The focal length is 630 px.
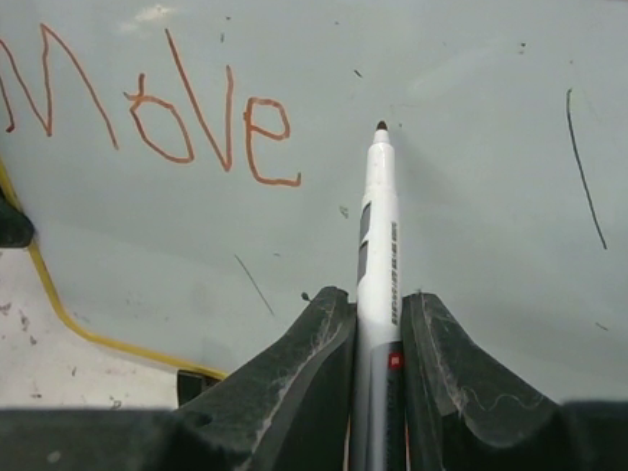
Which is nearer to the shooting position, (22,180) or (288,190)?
(288,190)

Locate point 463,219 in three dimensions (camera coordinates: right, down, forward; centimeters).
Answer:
(4.9, -0.5, 20.1)

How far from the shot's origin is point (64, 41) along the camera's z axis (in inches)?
8.92

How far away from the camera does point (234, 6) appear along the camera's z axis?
7.60 inches

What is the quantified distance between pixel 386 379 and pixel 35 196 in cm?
22.0

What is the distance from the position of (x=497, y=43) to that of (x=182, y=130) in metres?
0.118

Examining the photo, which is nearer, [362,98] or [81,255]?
[362,98]

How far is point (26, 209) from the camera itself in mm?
293

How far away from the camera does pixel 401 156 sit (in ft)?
0.650

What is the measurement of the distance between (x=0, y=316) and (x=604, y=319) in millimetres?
332

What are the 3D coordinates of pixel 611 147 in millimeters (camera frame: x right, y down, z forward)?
(84, -25, 166)

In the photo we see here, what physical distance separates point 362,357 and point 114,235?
18.8cm

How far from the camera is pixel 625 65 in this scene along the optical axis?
0.502 feet

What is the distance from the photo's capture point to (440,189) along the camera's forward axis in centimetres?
19.8

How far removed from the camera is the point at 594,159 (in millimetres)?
171

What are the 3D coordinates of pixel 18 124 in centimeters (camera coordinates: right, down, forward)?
(-11.5, -4.4, 26.0)

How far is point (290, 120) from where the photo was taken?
0.208 meters

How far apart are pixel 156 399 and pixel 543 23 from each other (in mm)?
274

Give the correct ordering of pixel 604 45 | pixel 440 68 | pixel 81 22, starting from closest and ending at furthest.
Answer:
pixel 604 45 → pixel 440 68 → pixel 81 22

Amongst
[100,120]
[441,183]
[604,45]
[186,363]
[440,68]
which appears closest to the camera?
[604,45]

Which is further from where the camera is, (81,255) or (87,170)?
(81,255)

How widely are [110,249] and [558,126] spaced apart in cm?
20.1

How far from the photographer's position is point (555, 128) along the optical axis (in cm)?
17.1
